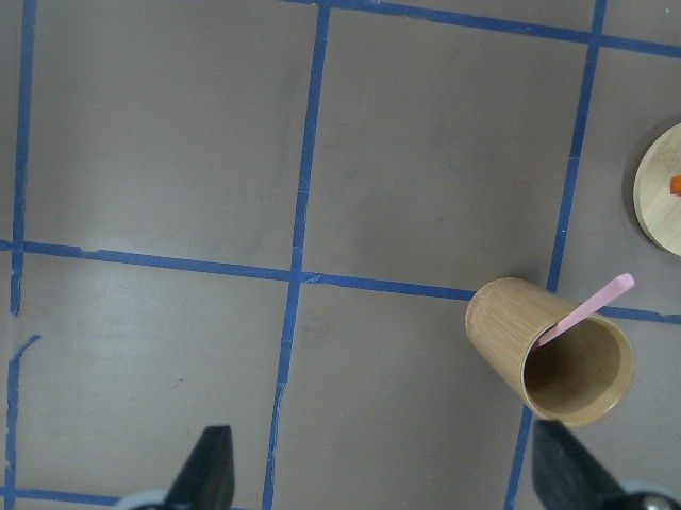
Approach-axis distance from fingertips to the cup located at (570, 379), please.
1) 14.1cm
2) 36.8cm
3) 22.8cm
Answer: 3
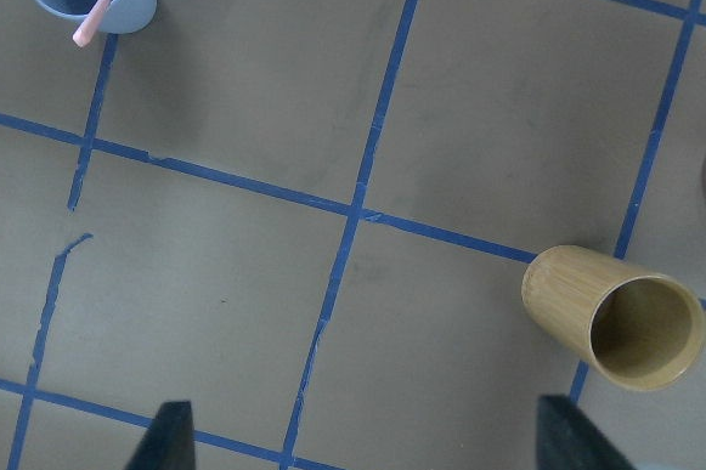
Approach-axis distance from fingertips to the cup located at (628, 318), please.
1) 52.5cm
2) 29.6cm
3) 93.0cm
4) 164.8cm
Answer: 2
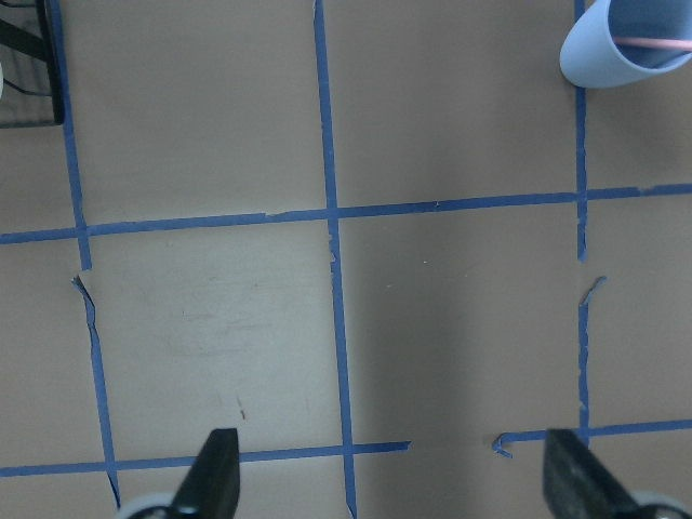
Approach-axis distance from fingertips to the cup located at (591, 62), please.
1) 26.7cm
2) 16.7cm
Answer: 1
